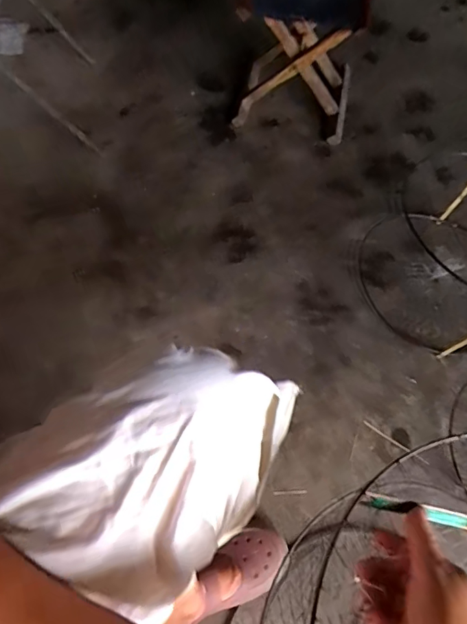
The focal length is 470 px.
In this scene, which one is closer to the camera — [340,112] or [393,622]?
[393,622]

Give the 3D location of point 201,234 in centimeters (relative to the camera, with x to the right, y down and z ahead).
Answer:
(-6.5, -15.7, 95.8)

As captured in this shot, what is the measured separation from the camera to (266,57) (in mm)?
1195

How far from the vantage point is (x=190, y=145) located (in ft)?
3.637

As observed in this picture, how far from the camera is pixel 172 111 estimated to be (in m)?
1.156

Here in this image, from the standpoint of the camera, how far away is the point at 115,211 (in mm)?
961

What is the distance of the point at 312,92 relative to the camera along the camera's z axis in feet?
3.538

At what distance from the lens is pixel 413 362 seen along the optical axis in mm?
836

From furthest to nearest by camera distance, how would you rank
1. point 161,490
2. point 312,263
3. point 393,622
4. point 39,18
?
point 39,18, point 312,263, point 393,622, point 161,490

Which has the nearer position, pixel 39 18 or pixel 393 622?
pixel 393 622

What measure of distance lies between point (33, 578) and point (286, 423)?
0.223 m

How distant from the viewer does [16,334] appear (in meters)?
0.837

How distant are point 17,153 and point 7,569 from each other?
3.262ft

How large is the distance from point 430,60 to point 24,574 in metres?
1.452

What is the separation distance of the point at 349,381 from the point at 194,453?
22.73 inches

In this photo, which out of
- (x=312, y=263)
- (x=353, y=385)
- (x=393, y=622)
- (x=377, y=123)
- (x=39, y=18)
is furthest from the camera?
(x=39, y=18)

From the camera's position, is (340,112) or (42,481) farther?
(340,112)

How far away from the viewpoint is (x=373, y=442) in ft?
2.486

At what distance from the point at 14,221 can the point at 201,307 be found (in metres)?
0.411

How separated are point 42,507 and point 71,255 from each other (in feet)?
2.289

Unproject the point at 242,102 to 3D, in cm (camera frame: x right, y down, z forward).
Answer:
(2.2, -49.7, 111.3)

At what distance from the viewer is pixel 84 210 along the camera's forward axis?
37.96 inches

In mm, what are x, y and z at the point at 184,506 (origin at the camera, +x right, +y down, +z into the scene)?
(-31, 123, 299)
